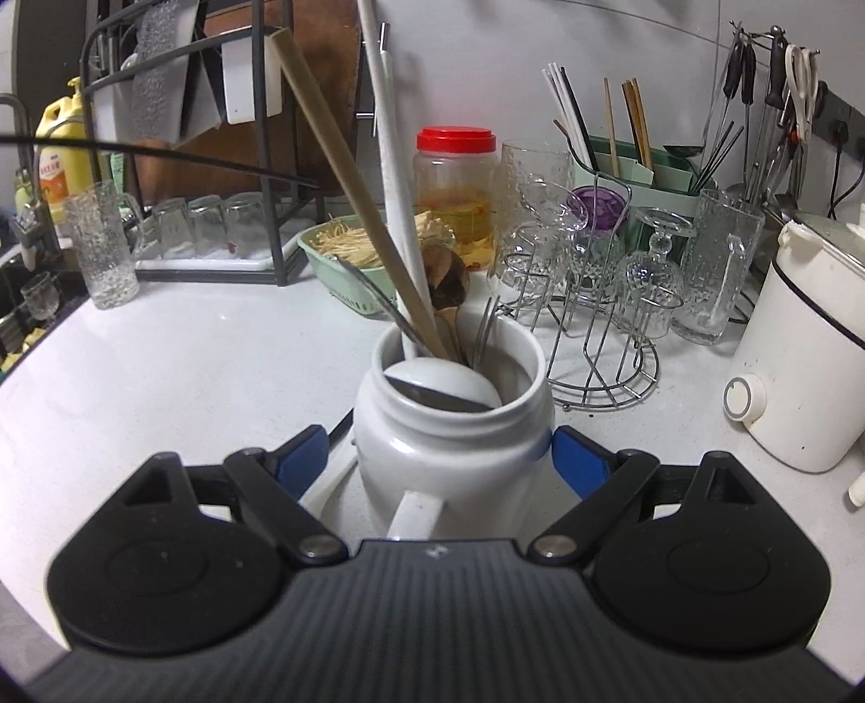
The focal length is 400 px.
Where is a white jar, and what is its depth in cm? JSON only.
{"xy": [458, 474], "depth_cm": 13.0}
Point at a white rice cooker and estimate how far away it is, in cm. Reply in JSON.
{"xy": [770, 399], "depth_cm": 23.7}
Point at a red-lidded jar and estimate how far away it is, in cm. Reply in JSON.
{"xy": [454, 159], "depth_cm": 40.9}
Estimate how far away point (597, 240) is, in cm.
31.9
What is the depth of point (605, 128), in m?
0.44
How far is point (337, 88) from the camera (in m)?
0.41
